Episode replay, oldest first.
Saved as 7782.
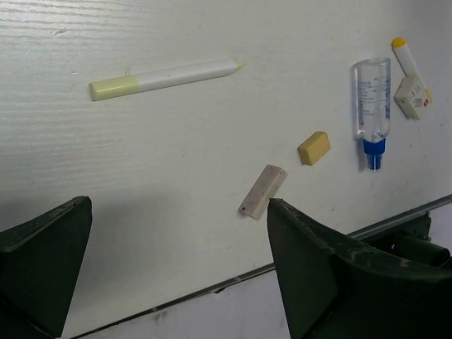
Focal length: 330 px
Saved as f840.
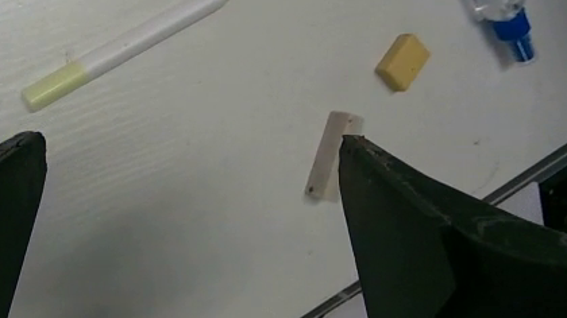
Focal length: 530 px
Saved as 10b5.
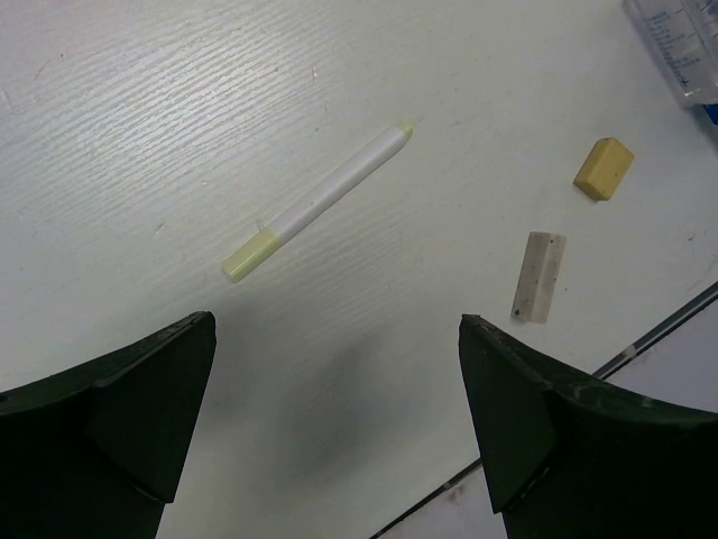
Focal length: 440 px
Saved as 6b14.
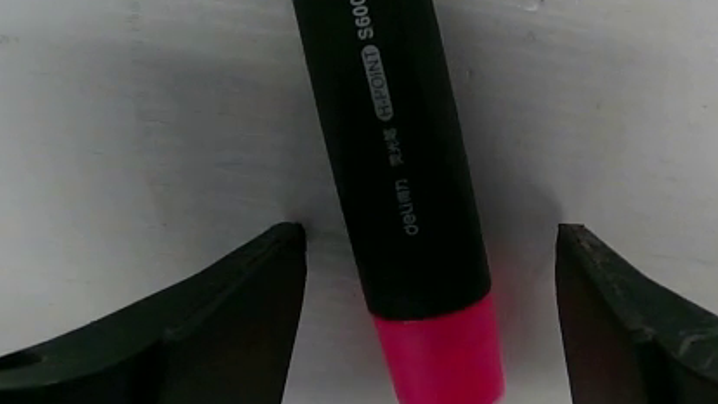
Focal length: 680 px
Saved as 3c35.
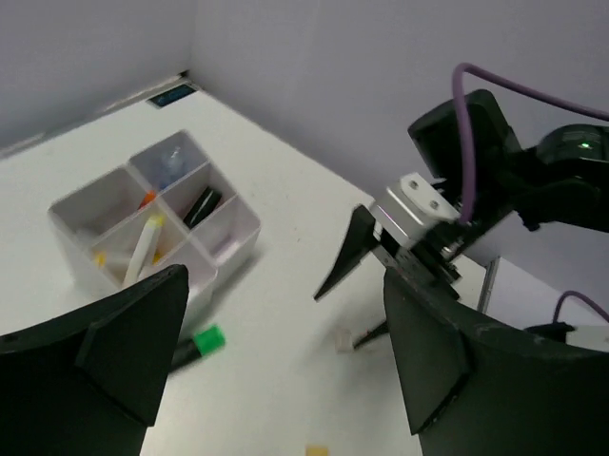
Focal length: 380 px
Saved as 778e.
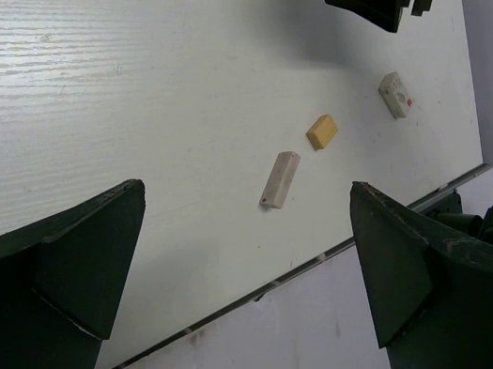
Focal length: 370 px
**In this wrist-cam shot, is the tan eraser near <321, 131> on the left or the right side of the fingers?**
right

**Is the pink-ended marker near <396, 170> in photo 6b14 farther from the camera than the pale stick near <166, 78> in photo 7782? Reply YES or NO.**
NO

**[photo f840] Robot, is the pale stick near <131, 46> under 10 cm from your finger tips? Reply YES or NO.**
NO

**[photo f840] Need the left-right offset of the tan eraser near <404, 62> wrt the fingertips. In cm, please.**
13.1 to the right

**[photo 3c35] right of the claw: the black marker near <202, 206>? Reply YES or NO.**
NO

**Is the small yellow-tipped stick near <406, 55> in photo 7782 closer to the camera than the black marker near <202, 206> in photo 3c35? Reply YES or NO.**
YES

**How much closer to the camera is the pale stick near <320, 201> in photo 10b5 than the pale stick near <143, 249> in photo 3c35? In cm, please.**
17.6

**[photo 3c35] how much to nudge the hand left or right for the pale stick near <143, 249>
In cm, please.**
16.5 to the left

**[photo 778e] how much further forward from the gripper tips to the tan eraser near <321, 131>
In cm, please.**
17.2

